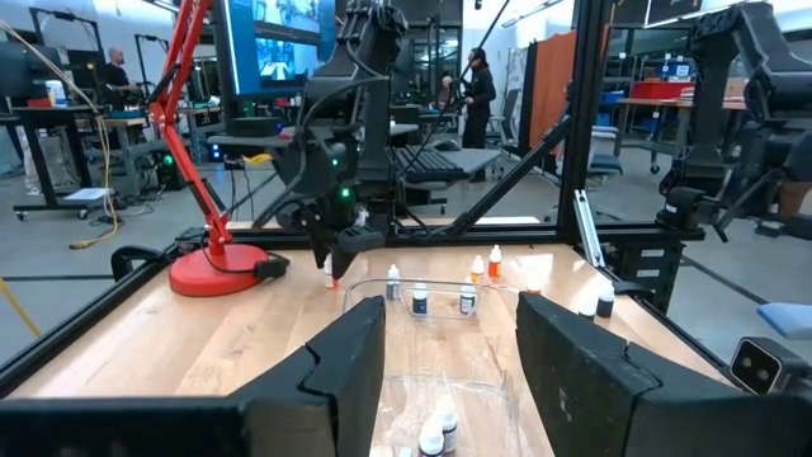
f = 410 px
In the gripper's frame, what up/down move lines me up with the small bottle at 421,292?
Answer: The gripper should go 20.1cm down.
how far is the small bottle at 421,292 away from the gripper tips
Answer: The gap is 43.1cm.
